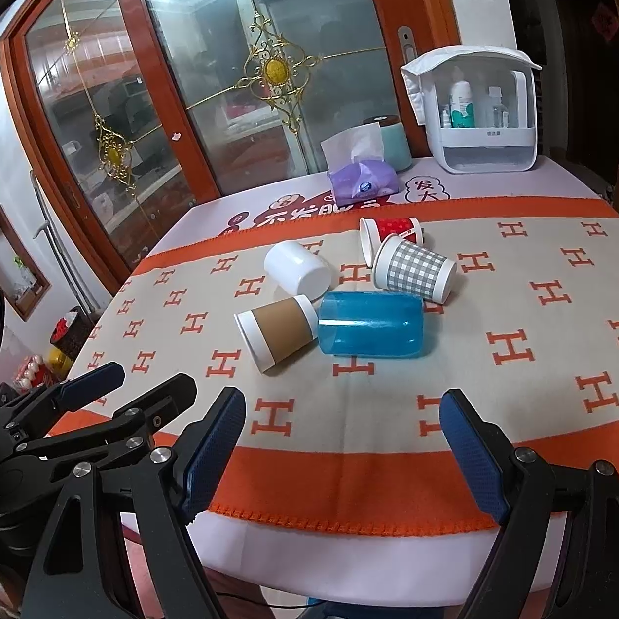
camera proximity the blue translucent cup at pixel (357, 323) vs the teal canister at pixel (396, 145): The blue translucent cup
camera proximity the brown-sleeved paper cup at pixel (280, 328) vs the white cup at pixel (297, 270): The brown-sleeved paper cup
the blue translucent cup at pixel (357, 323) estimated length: 4.1 inches
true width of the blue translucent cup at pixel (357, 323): 2.7 inches
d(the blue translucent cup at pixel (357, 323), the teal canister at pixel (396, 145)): 21.2 inches
